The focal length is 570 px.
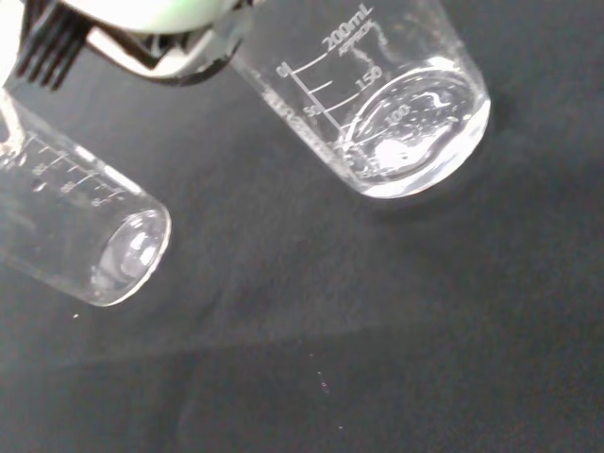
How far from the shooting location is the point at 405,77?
0.571 ft

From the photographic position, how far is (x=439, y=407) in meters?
0.17

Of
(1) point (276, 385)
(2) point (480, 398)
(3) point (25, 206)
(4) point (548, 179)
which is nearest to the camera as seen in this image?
(2) point (480, 398)

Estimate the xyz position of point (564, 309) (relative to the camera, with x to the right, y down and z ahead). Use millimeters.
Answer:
(71, 22, 158)

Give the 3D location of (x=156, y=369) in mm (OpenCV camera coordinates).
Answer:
(-64, 61, 248)

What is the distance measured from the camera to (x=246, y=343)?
0.733 feet

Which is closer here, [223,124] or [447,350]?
[447,350]

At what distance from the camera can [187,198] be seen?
30.5 centimetres

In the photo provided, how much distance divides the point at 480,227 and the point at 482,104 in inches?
1.77

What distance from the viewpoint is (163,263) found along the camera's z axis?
0.29 meters

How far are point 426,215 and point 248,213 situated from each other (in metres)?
0.09

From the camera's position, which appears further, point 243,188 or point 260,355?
point 243,188

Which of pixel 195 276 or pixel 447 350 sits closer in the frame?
pixel 447 350

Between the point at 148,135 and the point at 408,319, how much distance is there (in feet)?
0.81

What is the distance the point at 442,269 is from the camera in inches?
7.40

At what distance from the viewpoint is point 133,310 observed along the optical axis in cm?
28.1

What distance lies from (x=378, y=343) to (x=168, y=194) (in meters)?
0.17

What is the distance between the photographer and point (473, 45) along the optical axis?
234mm

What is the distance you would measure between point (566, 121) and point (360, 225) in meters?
0.08

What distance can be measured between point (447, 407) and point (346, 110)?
0.09m

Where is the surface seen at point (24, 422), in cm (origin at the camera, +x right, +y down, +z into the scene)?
(-13.8, 9.6, 28.7)

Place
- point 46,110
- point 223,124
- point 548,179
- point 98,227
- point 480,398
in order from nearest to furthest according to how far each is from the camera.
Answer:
point 480,398 → point 548,179 → point 98,227 → point 223,124 → point 46,110

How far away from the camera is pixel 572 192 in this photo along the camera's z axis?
175mm
